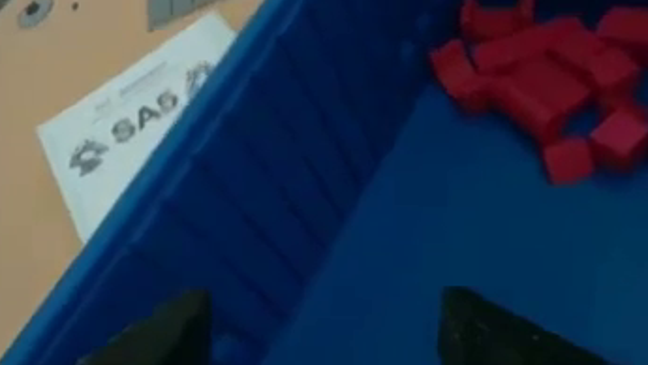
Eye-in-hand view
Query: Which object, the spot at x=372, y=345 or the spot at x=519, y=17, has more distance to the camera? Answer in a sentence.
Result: The farther one is the spot at x=519, y=17.
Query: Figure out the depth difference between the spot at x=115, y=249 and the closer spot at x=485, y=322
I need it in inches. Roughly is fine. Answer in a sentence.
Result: Depth difference is 10 inches.
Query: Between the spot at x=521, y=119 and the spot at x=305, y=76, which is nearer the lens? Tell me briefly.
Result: Going with the spot at x=305, y=76.
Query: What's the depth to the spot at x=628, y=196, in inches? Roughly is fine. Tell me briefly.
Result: Somewhere near 18 inches.
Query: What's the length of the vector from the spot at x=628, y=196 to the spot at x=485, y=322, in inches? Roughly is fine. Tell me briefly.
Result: Around 16 inches.
